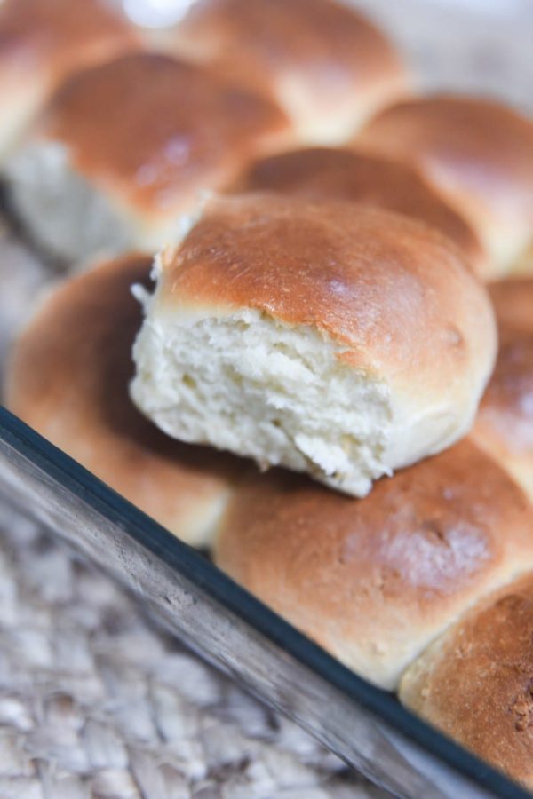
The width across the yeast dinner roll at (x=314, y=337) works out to 0.067m.
